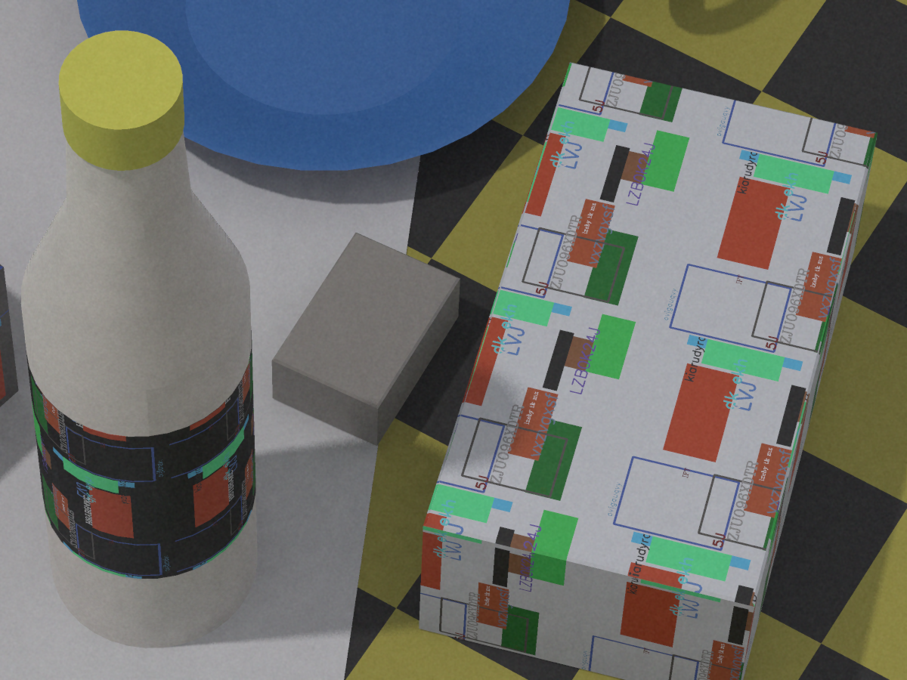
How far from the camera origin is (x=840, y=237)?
45.73 inches

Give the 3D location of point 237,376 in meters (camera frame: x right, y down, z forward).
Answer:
(-0.057, 0.010, 1.059)

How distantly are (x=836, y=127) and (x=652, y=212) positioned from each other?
64 mm

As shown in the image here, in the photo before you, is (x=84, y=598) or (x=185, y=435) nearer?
(x=185, y=435)

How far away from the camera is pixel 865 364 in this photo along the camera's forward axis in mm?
1209

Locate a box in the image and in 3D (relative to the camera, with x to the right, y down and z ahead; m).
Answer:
(645,382), at (0.054, 0.012, 1.133)

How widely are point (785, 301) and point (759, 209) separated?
33 mm

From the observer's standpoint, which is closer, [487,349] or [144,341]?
[144,341]

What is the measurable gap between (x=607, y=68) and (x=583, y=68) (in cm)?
7.6

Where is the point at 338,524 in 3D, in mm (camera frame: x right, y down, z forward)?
(-34, 54, 1173)

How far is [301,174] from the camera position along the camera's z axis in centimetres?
124.2

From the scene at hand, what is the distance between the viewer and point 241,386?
1.066m

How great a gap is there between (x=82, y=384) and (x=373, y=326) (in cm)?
16.5

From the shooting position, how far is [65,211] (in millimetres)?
1017

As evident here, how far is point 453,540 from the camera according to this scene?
110.8cm

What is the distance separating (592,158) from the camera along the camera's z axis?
117.5 centimetres

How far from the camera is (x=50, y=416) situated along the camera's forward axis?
1.065 m

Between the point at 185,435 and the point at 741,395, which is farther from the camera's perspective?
the point at 741,395
